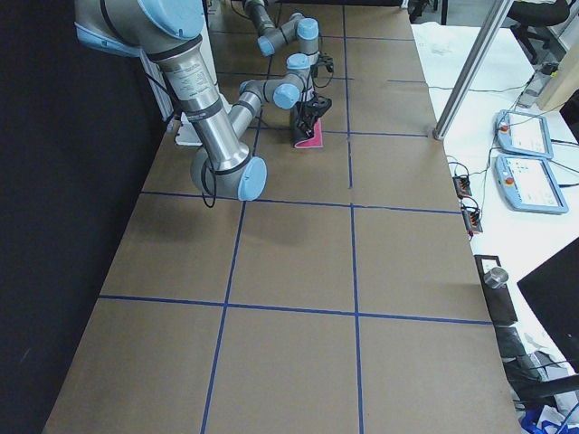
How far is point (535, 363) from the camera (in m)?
1.00
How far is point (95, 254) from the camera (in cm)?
117.5
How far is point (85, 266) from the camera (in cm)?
112.6
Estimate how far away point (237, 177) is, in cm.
84.0
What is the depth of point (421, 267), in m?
1.10
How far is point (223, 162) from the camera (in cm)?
82.0
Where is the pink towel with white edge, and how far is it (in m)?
(317, 141), 1.411 m
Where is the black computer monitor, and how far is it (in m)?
(550, 290), 0.889 m
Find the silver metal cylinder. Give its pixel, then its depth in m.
(495, 278), 1.082 m
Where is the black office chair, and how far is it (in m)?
(533, 35), 3.423 m
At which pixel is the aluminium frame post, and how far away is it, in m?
(462, 90), 1.234 m
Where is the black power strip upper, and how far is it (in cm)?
(461, 183), 137.7 cm
